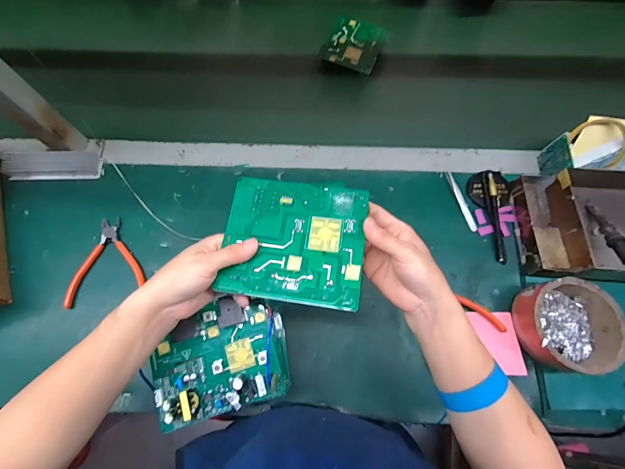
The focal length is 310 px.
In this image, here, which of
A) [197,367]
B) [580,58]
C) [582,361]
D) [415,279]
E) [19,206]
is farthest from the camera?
[580,58]

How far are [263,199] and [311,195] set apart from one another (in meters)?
0.047

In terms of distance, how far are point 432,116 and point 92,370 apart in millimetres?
648

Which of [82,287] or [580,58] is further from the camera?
[580,58]

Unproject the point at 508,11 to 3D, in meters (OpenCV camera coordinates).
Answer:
(0.426, -0.485, 0.676)

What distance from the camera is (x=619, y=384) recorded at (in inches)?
17.91

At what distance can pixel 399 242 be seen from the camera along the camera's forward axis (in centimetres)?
28.0

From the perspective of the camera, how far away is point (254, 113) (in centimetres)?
65.9

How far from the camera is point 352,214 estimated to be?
29.5cm

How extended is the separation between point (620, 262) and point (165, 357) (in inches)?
24.56

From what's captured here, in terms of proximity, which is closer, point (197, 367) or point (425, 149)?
point (197, 367)

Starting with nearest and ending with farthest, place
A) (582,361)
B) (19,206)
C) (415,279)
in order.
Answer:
(415,279), (582,361), (19,206)

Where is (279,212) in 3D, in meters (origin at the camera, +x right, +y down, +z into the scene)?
(-0.032, -0.022, 0.300)

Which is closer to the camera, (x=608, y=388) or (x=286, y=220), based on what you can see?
(x=286, y=220)

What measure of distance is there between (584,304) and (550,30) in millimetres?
586

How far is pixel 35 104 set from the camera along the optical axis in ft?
1.462

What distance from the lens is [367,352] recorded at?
1.523 ft

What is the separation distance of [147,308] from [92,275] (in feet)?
1.008

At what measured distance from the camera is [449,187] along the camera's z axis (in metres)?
0.542

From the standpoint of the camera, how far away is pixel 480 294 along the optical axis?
19.45 inches

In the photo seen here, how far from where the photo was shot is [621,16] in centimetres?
68.3

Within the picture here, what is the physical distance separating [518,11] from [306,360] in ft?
2.745

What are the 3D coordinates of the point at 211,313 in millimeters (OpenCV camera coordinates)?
(-113, 88, 343)
